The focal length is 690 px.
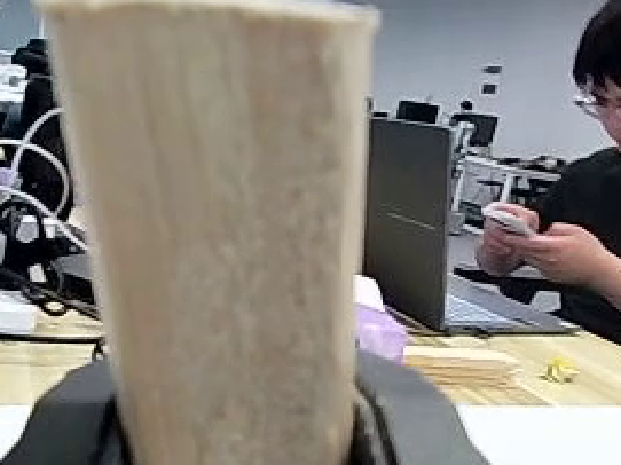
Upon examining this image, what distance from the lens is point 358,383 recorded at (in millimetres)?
77

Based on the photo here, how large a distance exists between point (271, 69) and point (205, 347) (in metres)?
0.025

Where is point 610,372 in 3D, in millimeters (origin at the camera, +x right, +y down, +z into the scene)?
(312, 148, 740)

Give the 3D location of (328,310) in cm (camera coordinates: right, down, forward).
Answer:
(0.2, 0.7, 6.5)

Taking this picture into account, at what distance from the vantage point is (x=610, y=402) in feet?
2.014

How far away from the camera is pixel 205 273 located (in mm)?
62

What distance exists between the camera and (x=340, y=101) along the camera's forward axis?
0.062 metres

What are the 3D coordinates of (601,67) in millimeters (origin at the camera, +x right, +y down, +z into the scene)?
(392, -216, 1037)

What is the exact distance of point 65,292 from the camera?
2.024 ft

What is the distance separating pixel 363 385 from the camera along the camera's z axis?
7.7 centimetres

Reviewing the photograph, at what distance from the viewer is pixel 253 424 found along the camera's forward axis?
6.6 centimetres

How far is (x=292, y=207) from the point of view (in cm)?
6.2

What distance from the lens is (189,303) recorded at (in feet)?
0.205
